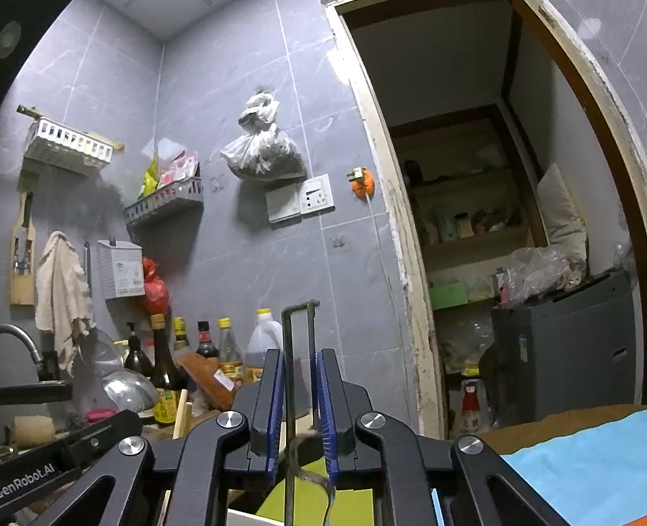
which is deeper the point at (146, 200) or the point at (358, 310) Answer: The point at (146, 200)
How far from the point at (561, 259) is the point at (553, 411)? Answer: 20.7 inches
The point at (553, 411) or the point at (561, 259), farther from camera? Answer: The point at (561, 259)
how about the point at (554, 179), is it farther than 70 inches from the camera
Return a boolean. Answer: False
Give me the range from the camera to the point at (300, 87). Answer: 31.9 inches
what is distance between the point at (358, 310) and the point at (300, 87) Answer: 24.7 inches
